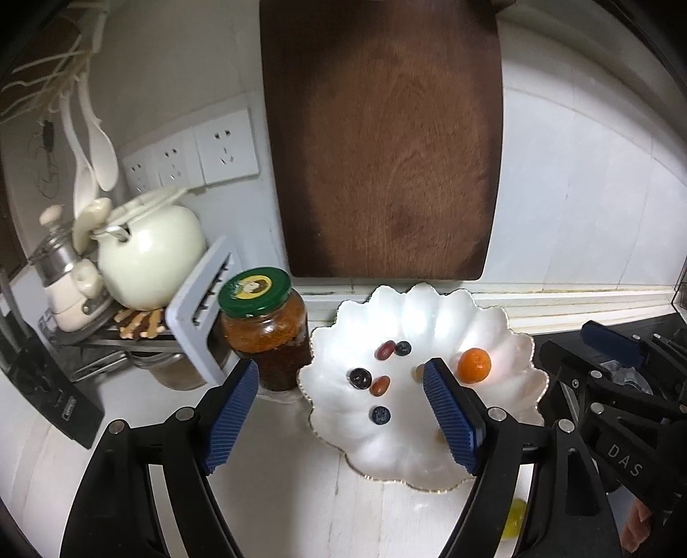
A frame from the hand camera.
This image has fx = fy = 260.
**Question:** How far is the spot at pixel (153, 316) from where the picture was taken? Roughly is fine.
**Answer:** About 27 centimetres.

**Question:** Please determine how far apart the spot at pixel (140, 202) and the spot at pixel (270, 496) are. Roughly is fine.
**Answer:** About 37 centimetres.

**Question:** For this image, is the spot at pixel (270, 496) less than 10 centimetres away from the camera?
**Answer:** no

